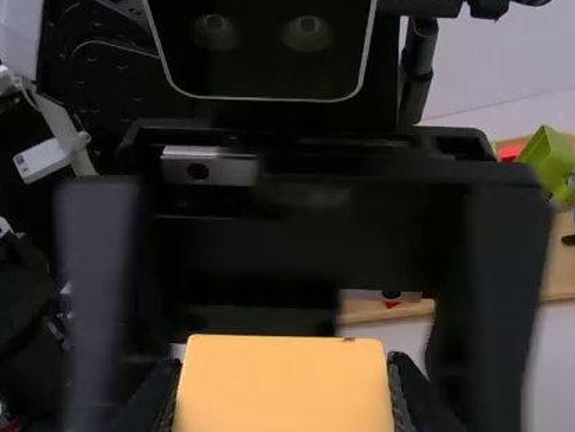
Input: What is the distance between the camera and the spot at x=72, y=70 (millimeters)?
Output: 215 mm.
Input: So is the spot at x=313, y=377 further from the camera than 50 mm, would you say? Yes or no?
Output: Yes.
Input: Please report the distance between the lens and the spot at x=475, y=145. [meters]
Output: 0.147 m.
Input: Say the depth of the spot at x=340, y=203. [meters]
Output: 0.135 m.
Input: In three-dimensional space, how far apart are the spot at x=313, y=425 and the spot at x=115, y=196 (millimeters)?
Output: 72 mm.
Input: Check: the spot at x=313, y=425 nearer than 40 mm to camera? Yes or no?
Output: No.
